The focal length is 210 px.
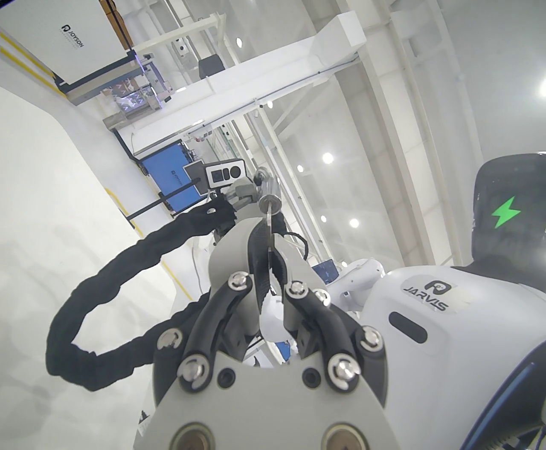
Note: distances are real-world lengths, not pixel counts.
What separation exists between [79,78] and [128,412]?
3.888 metres

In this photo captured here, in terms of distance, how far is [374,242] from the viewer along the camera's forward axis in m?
5.350

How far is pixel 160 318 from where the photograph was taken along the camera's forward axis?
467mm

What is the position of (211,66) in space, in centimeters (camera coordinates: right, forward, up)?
(-116.2, 391.2, 336.9)

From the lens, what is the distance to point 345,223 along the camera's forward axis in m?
5.705

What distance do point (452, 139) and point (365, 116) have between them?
169.1 centimetres

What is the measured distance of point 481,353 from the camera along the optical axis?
0.223 meters

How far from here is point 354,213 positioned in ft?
17.388

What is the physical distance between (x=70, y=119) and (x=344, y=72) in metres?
4.762

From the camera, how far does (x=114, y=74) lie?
255.5cm

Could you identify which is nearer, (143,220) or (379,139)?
(143,220)

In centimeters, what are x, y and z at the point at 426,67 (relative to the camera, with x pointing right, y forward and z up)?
(286.3, 342.4, 306.6)

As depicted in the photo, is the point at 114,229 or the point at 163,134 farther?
the point at 163,134

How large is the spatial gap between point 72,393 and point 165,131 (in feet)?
15.561

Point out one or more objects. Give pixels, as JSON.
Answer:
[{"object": "blade", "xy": [269, 228]}]

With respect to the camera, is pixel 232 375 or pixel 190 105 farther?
pixel 190 105

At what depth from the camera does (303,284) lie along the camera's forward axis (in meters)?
0.089

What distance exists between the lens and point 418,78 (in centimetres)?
358.2
